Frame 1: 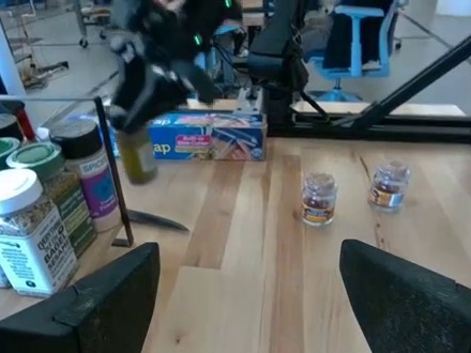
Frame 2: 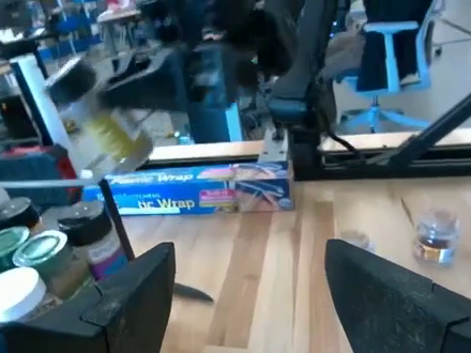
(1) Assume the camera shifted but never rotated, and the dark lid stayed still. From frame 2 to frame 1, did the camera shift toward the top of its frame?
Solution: no
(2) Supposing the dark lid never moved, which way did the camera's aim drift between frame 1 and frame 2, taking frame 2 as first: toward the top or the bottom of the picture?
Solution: the bottom
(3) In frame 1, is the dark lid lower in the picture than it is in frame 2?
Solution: no
